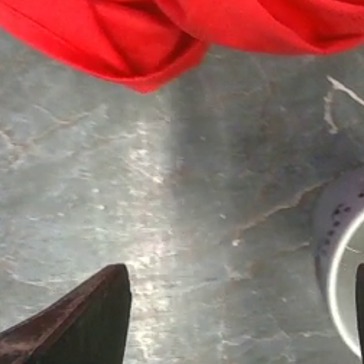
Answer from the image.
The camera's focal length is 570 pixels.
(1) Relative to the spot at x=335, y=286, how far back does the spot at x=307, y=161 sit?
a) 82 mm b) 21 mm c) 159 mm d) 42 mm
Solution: a) 82 mm
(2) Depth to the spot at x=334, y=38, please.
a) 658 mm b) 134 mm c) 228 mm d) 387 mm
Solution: c) 228 mm
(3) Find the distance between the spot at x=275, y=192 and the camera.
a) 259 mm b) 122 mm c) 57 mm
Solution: a) 259 mm
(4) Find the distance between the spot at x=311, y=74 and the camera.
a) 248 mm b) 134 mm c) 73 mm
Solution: a) 248 mm
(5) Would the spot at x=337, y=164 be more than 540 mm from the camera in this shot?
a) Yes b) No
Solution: b) No
